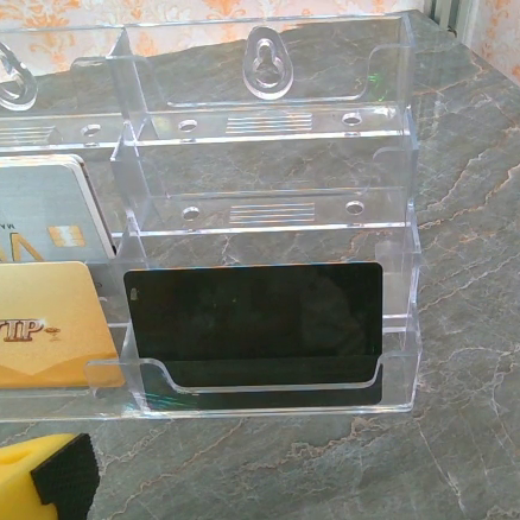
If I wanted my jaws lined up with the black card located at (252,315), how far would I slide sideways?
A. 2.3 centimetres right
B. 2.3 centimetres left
B.
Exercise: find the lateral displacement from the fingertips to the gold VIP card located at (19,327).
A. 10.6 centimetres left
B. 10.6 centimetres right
A.
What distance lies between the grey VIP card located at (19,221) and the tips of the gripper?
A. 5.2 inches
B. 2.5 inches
A.
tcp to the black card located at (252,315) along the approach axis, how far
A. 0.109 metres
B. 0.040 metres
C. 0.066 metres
C.
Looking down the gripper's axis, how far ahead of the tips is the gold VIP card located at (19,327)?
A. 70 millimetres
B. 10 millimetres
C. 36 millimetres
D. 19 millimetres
A.
